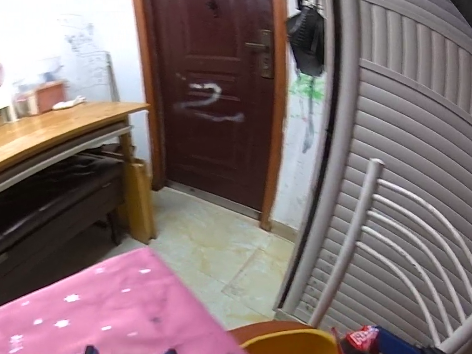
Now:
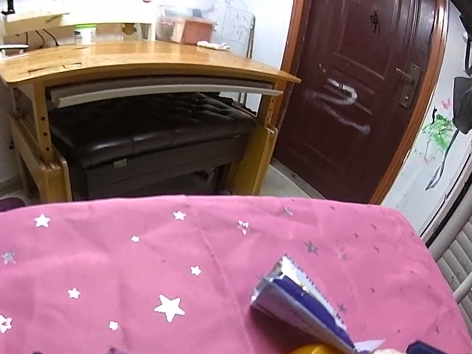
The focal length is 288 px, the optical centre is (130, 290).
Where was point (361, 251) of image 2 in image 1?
[40, 334]
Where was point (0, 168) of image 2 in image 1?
out of view
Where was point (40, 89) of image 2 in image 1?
out of view
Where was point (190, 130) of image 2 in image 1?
[56, 201]
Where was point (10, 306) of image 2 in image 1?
out of view
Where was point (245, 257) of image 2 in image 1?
out of view
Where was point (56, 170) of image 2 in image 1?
out of view
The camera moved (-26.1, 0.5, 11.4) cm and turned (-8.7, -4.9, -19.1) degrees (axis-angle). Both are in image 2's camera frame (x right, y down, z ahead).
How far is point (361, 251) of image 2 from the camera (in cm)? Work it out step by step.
Same point in image 1: (40, 334)
Lens distortion: too large to triangulate
Depth by eye ≈ 17.8 cm
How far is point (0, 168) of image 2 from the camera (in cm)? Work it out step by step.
Same point in image 1: out of view, so can't triangulate
Depth by eye ≈ 123.5 cm
